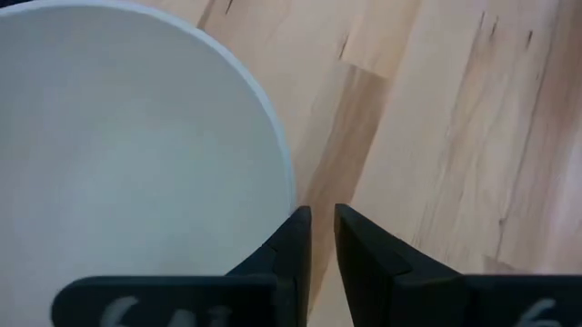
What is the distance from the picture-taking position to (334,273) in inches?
6.82

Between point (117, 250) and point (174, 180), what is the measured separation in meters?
0.05

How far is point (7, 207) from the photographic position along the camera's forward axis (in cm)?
15.1

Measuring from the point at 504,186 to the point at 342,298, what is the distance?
12.7cm

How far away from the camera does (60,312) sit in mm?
36

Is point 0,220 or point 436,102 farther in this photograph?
point 436,102

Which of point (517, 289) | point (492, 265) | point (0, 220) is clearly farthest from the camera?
point (492, 265)

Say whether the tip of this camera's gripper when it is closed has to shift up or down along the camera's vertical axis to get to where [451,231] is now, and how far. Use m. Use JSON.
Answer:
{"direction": "down", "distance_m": 0.021}

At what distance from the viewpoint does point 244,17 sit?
191 millimetres

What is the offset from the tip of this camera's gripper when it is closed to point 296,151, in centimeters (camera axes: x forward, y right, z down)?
(7.2, -0.8, -2.9)

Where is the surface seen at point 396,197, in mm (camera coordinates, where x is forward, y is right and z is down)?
(183, 64, 19)

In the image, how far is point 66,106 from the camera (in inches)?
5.81

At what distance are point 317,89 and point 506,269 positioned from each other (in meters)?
0.16

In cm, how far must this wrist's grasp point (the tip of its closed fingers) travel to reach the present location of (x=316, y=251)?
7.2

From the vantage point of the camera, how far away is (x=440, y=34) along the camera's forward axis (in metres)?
0.20

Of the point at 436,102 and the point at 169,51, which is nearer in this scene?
the point at 169,51

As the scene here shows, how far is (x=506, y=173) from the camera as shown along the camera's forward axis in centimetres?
19.1

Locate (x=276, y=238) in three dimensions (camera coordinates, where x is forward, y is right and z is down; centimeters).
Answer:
(7.6, -0.4, 1.9)

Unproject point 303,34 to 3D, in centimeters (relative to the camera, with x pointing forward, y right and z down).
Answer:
(19.3, 0.6, -8.7)

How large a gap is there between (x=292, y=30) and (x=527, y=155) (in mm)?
177

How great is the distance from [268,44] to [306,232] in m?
0.15

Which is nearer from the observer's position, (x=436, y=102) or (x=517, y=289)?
(x=517, y=289)

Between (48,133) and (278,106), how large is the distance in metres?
0.12

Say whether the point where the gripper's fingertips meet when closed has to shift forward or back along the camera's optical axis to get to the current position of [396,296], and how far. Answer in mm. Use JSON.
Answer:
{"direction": "back", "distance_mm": 54}

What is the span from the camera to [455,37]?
20.2cm

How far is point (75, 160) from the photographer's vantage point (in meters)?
0.16

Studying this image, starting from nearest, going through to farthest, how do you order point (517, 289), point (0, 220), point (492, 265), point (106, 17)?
point (517, 289) → point (106, 17) → point (0, 220) → point (492, 265)
